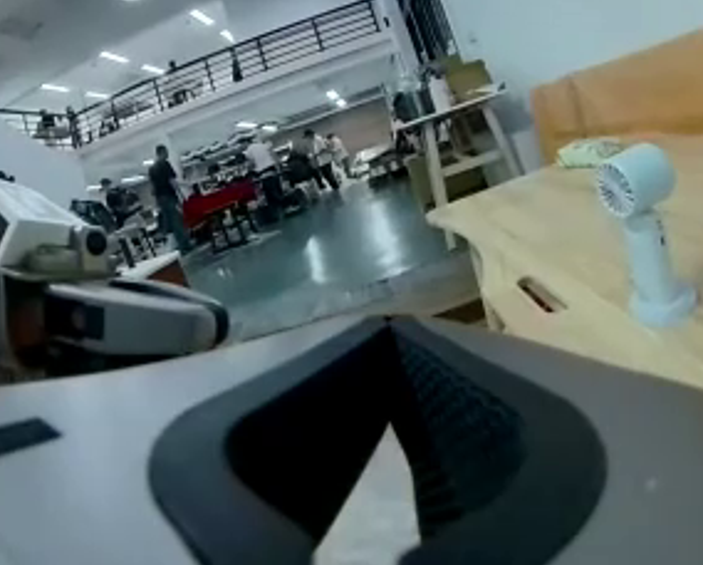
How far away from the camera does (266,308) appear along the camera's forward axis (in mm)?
2502

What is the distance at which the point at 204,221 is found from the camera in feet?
15.062

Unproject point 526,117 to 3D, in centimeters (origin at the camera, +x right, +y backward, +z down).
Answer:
(104.8, -191.9, -92.4)

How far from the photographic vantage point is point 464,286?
1.821 meters

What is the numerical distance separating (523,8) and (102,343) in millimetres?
2007

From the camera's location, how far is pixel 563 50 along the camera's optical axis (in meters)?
1.231

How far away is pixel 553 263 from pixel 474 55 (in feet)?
8.148

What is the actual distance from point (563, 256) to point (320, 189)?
14.742 ft

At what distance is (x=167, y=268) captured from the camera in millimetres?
1976

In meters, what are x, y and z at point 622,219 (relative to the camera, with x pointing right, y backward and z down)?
(0.255, -0.303, -0.042)

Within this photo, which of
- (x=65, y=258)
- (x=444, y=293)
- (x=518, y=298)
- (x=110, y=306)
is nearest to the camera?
(x=110, y=306)

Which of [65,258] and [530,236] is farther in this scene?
[530,236]

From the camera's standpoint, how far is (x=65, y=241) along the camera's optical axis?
234 mm

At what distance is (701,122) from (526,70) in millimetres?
1231

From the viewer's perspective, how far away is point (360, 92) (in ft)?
15.056

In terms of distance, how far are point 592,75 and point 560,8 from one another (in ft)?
1.186

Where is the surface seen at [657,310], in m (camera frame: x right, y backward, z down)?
(0.298, -0.320, 0.052)

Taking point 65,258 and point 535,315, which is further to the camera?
point 535,315

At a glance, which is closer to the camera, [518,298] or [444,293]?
[518,298]

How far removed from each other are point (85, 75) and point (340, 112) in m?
4.080

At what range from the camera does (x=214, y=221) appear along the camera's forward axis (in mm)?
4669

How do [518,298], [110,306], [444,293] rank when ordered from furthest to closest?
[444,293]
[518,298]
[110,306]

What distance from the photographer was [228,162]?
4.745 m
